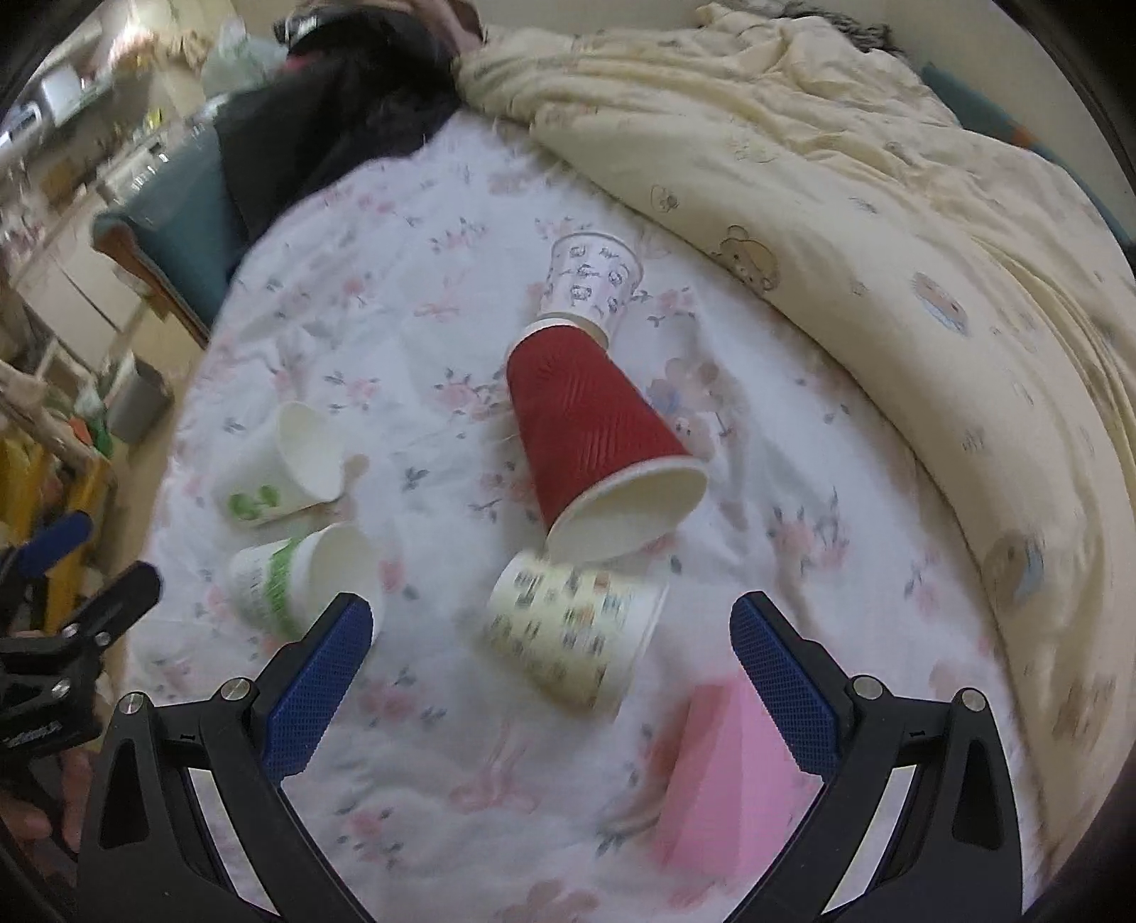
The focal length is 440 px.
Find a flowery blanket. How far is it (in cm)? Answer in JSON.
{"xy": [451, 793], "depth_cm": 19.1}
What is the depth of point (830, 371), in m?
0.259
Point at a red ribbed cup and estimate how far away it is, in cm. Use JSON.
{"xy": [617, 478], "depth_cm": 17.8}
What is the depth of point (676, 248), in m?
0.330
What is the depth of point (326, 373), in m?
0.324
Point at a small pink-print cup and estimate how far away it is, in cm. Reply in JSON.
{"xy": [593, 280], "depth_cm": 26.7}
